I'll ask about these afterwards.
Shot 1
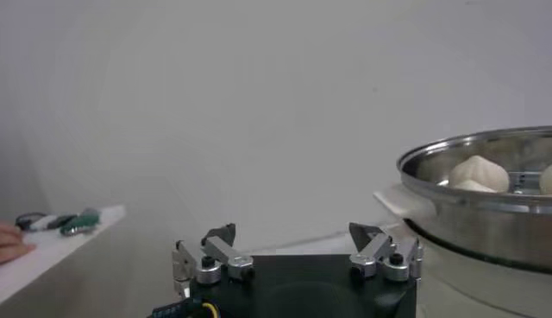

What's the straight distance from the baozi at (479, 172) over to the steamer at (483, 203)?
around 18.1 centimeters
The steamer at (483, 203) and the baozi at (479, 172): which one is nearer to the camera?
the steamer
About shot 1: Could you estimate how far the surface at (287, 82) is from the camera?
around 62.0 centimeters
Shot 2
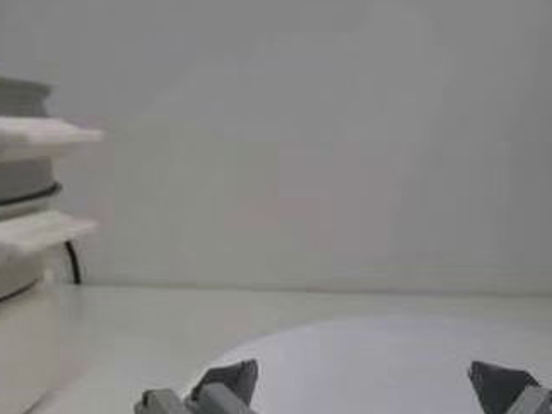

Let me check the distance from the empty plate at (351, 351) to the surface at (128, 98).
around 39.8 centimeters
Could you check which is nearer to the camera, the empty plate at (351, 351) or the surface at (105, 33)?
the empty plate at (351, 351)
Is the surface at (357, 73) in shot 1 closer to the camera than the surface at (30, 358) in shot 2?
no
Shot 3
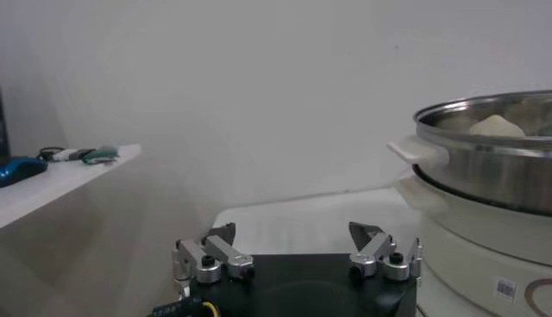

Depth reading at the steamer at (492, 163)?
around 27.2 centimeters
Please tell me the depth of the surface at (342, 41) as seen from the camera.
around 60.6 centimeters
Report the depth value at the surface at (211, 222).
around 74.6 centimeters
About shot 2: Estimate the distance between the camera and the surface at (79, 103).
around 67.8 centimeters
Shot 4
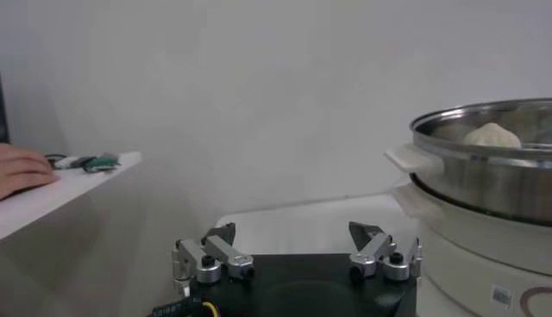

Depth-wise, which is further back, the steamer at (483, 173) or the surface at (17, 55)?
the surface at (17, 55)
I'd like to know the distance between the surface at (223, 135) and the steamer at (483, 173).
around 52.5 centimeters
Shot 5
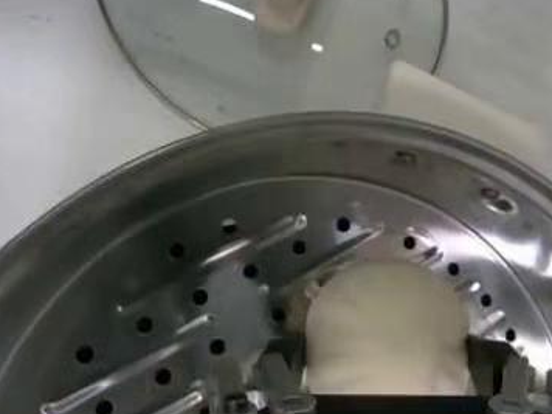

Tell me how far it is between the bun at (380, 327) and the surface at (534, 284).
around 8.3 centimeters
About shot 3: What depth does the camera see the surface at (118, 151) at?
around 55.3 centimeters
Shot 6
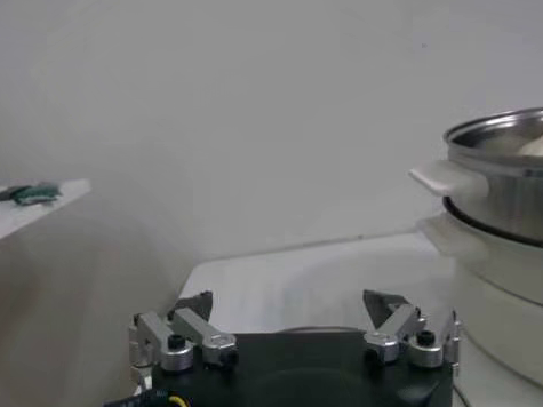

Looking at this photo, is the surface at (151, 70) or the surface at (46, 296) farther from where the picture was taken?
the surface at (46, 296)
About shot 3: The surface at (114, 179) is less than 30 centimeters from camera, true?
no
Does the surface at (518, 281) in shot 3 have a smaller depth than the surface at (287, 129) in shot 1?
yes
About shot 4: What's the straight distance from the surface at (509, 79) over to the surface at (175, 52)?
around 74.5 centimeters
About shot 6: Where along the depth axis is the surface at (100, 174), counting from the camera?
around 68.8 centimeters
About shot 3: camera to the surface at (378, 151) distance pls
around 68.2 centimeters
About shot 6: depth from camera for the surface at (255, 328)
around 49.9 centimeters
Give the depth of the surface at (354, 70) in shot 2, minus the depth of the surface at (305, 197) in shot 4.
-10.5 centimeters
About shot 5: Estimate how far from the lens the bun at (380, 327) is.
around 22.8 centimeters
